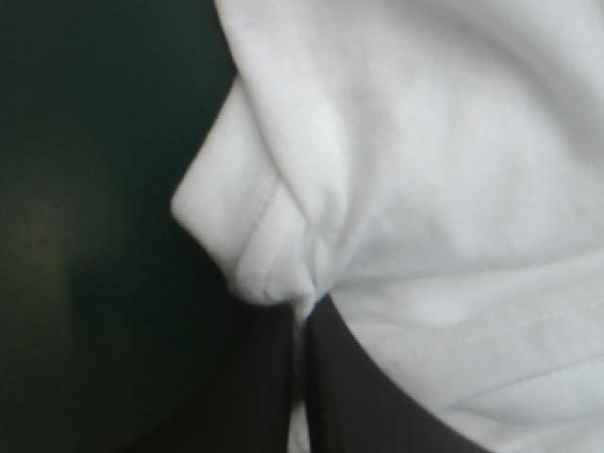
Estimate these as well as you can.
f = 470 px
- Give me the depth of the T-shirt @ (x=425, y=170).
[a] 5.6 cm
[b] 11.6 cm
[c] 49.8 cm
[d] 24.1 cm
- b
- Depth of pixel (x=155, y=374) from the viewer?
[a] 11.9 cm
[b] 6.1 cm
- a
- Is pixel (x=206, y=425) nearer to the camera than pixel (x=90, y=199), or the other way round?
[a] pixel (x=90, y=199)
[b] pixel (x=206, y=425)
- b
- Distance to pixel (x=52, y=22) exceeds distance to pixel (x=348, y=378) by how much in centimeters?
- 2.2 cm.
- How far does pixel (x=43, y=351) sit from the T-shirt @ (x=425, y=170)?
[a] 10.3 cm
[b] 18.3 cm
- a
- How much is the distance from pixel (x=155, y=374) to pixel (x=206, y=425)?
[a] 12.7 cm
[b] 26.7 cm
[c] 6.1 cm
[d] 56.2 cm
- c
